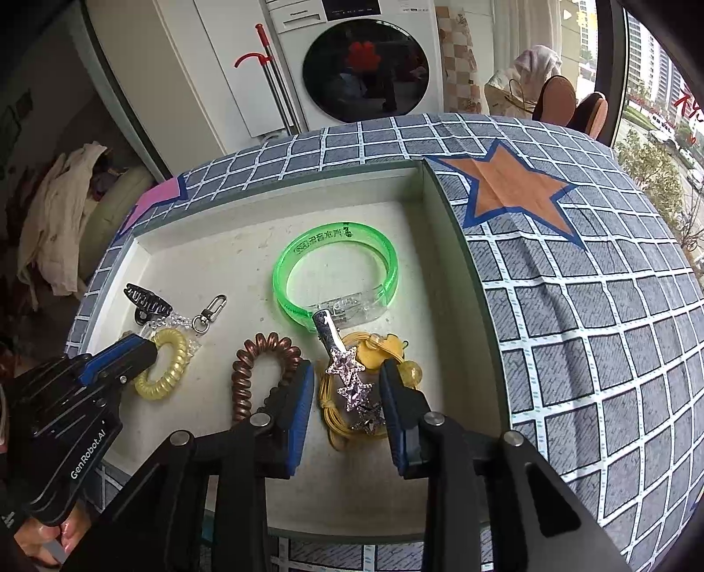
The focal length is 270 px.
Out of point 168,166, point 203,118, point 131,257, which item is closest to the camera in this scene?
point 131,257

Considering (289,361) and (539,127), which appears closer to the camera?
(289,361)

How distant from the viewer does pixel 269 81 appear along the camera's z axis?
65.3 cm

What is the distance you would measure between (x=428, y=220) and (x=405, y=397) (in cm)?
13.0

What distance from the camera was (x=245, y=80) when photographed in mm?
780

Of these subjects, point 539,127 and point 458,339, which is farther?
point 539,127

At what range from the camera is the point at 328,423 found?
11.7 centimetres

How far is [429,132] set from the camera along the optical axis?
0.255 meters

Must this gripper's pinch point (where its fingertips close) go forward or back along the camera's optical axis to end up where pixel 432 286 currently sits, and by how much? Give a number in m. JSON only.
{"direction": "forward", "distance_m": 0.021}

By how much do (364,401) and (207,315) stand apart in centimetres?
11.9

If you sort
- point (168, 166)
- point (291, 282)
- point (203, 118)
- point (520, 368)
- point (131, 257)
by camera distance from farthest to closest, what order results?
point (168, 166) > point (203, 118) > point (131, 257) > point (291, 282) > point (520, 368)

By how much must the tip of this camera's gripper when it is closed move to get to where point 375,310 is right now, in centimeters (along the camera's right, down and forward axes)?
(1.5, -3.1, 1.3)

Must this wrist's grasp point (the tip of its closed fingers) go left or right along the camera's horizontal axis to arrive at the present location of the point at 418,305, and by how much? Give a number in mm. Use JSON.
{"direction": "right", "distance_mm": 40}

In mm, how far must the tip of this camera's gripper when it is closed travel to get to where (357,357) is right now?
11

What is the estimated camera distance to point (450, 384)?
12.0 centimetres

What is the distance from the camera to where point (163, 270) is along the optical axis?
217 mm

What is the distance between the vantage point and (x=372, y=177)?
18.1cm

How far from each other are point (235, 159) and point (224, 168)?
2.1 centimetres

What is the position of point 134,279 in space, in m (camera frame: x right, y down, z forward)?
(-0.217, -0.022, 0.218)

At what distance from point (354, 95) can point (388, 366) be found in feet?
3.719

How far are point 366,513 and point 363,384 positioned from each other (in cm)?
6.4

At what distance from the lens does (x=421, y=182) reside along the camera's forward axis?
17.7 cm

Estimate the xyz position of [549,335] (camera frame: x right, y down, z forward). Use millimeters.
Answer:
(116, 20, 120)

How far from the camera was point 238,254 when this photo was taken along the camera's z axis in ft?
0.652

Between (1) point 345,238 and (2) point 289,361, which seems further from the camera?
(1) point 345,238

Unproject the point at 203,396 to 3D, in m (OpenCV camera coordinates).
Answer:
(-0.085, 0.058, 0.141)

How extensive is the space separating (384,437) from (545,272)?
5.52 inches
